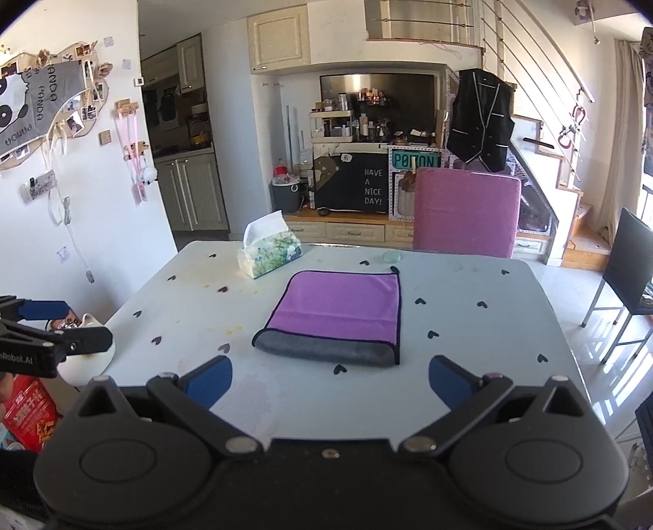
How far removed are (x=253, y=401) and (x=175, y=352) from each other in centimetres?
23.7

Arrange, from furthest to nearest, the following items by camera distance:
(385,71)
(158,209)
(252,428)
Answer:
(385,71) → (158,209) → (252,428)

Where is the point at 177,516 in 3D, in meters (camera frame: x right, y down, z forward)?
(-0.027, 0.041, 0.036)

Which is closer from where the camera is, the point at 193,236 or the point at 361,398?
the point at 361,398

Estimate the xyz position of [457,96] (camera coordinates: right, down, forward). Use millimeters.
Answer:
(819, -1221, 1598)

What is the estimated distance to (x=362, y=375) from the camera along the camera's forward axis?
0.536 metres

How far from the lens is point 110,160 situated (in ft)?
3.211

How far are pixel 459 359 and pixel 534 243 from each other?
2.144 metres

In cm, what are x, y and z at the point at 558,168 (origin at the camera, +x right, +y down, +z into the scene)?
(168.2, -84.6, 167.7)

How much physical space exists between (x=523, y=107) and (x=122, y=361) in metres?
2.467

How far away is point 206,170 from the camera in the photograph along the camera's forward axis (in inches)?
94.17

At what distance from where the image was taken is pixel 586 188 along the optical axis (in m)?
1.963

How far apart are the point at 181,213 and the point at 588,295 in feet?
12.197

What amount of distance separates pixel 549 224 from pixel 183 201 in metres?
3.279

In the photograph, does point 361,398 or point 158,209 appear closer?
point 361,398

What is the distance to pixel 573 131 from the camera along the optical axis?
4.795 feet

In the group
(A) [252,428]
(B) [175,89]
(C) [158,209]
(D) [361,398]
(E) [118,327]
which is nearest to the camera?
(A) [252,428]

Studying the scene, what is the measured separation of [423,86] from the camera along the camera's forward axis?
2000 mm

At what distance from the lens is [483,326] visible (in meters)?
0.612

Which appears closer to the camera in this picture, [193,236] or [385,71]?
[385,71]

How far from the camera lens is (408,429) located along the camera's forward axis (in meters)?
0.435

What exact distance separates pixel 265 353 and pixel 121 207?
42.60 inches

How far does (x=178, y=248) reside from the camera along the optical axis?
2685mm
